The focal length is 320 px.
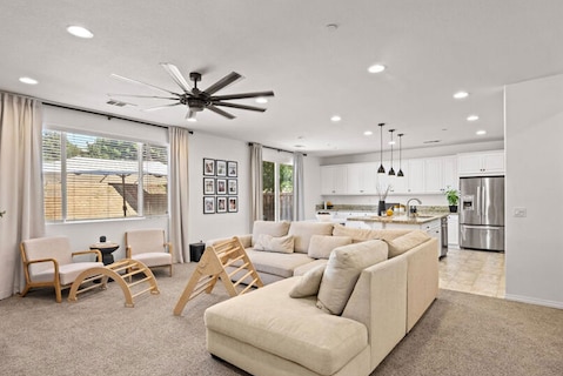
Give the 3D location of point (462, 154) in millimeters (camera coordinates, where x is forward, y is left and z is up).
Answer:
(7370, -4159, 749)

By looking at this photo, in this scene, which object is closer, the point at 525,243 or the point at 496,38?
the point at 496,38

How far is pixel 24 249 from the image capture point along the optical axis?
12.9 feet

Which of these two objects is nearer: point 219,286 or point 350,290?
point 350,290

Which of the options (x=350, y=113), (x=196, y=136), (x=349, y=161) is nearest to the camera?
(x=350, y=113)

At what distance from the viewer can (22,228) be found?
4.10m

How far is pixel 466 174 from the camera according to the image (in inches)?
286

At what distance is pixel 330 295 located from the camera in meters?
2.14

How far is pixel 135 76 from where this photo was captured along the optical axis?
11.7 ft

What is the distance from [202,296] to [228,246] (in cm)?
68

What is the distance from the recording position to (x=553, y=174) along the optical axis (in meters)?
3.52

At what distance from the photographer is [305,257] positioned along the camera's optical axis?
13.7 ft

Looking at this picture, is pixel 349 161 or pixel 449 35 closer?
pixel 449 35

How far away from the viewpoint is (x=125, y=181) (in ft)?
17.8

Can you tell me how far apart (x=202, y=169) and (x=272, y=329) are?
5029 millimetres

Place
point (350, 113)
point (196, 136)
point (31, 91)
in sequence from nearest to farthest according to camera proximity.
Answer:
1. point (31, 91)
2. point (350, 113)
3. point (196, 136)

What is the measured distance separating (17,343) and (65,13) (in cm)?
270

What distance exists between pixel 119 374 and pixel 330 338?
5.12 ft

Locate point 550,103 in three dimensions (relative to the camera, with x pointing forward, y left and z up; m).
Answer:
(3.58, -2.98, 0.92)

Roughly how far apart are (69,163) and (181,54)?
2965 millimetres

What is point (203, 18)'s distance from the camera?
8.11 ft

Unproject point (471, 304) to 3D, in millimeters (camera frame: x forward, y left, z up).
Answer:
(3524, -2141, -1324)

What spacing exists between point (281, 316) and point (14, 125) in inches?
170
